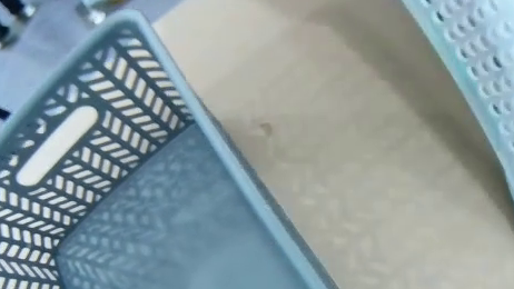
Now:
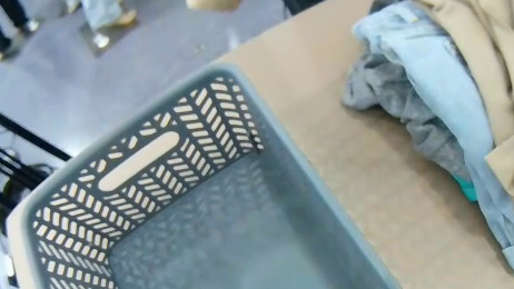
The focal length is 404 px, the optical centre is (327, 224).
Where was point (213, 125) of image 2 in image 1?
[136, 90]
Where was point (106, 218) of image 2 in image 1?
[39, 215]
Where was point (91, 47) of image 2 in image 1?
[88, 24]
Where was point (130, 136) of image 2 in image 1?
[35, 119]
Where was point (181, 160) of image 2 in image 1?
[109, 139]
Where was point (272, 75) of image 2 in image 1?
[227, 23]
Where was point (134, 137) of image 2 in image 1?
[40, 119]
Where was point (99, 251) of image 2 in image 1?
[42, 252]
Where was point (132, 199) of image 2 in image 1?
[63, 190]
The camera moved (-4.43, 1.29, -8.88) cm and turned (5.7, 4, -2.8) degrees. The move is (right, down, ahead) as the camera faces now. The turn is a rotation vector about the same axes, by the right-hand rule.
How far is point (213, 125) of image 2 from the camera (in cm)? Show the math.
Same point in image 1: (136, 90)
Lens distortion: too large to triangulate
Depth by eye ≈ 33.4 cm
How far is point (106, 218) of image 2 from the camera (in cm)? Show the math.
Same point in image 1: (39, 215)
Lens distortion: too large to triangulate
Depth by eye ≈ 34.2 cm
